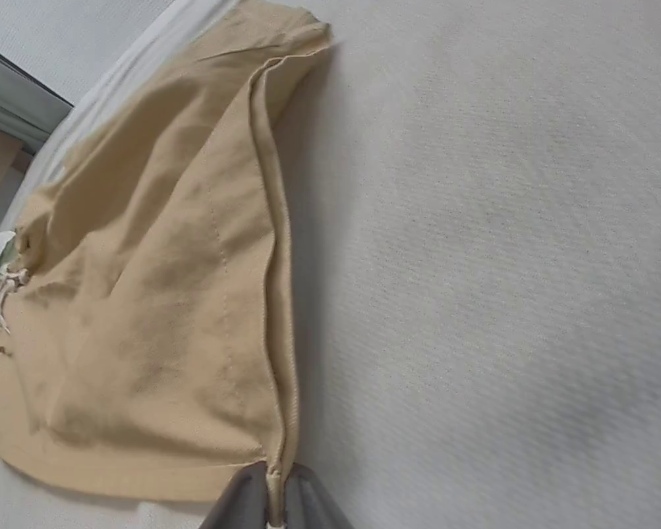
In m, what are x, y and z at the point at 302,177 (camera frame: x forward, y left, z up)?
(0.134, 0.011, 0.035)

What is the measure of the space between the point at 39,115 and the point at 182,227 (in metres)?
1.431

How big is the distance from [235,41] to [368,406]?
21.2cm

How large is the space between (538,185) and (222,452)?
0.117 meters

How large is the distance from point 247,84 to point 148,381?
5.03 inches

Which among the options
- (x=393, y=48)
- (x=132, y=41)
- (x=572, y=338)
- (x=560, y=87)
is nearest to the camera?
(x=572, y=338)

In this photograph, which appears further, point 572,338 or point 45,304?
point 45,304

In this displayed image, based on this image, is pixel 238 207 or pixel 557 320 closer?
pixel 557 320

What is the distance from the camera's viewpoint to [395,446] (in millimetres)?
75

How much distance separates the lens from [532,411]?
0.210 ft

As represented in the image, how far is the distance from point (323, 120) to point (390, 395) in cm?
11.5

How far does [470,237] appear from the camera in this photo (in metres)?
0.088

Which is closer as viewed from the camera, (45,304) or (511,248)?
(511,248)

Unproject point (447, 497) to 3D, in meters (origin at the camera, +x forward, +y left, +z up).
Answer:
(0.064, -0.027, -0.050)

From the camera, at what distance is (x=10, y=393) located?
0.574ft

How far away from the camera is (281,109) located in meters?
0.154

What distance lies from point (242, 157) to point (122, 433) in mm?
117

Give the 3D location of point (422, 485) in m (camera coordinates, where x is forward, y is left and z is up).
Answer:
(0.068, -0.022, -0.049)

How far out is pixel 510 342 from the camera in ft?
0.238

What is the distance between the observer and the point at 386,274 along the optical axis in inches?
3.82

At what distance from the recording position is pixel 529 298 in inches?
2.93

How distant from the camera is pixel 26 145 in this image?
98.8 centimetres

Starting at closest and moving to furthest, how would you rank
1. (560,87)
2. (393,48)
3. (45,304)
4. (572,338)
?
(572,338), (560,87), (393,48), (45,304)
